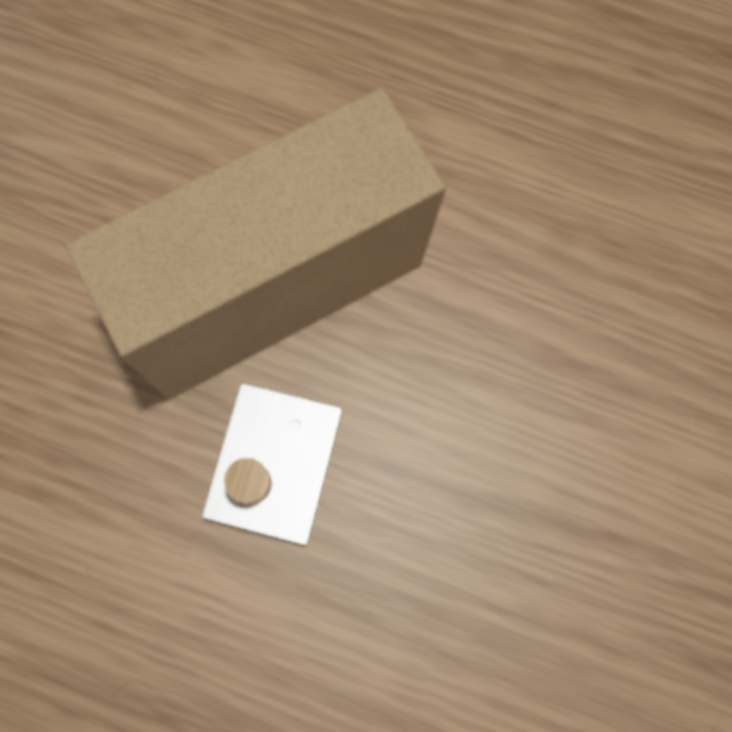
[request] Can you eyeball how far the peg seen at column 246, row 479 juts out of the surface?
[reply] about 0.03 m
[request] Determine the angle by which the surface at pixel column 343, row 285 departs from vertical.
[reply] about 0 deg
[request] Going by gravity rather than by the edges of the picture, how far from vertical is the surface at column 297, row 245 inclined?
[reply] about 90 deg
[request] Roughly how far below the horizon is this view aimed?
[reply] about 77 deg
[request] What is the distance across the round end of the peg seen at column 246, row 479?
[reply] about 0.02 m
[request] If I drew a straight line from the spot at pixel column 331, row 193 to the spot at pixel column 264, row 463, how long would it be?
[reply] about 0.15 m
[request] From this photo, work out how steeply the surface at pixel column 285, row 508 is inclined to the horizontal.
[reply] about 0 deg
